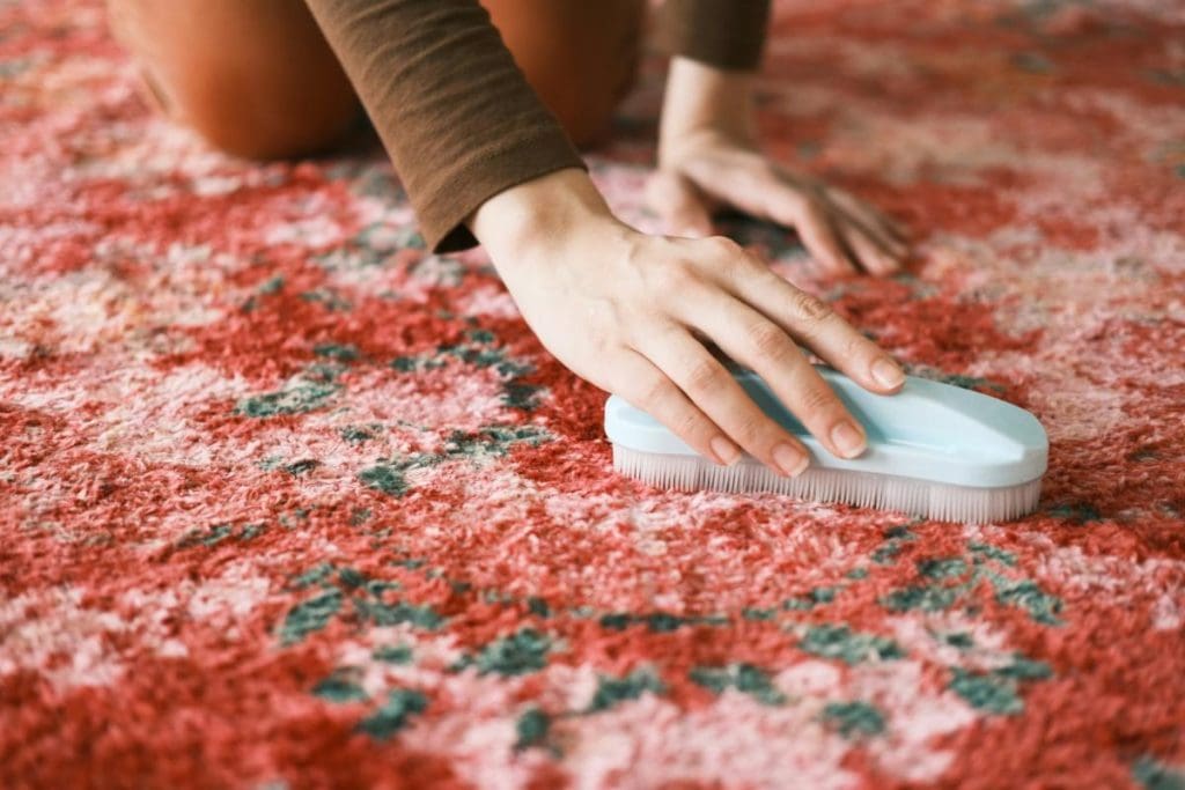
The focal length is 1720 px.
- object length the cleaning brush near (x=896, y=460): 17.0 cm
